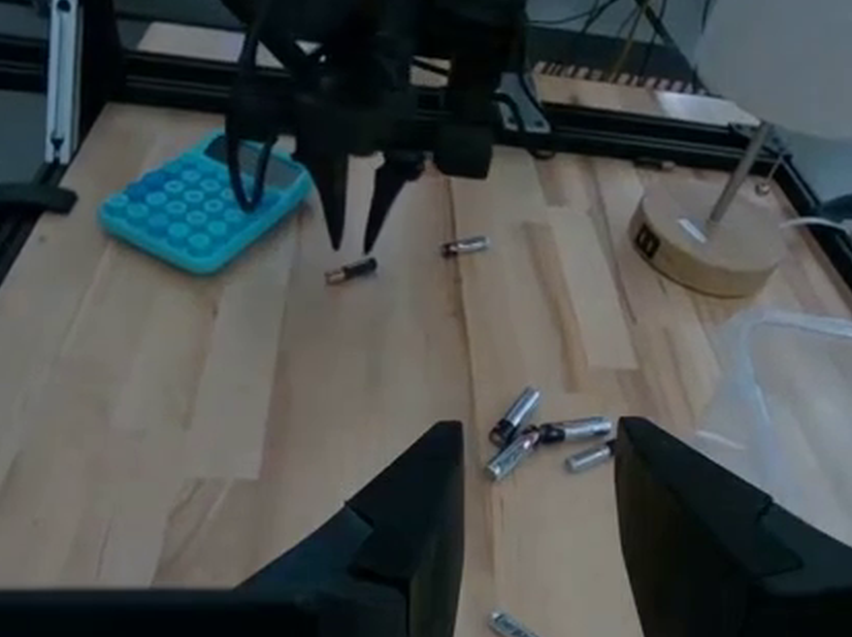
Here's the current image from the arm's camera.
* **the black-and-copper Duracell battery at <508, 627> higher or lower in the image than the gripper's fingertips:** lower
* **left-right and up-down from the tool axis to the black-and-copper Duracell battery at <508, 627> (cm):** 1.3 right and 22.4 down
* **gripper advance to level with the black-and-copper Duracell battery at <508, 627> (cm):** 18.9
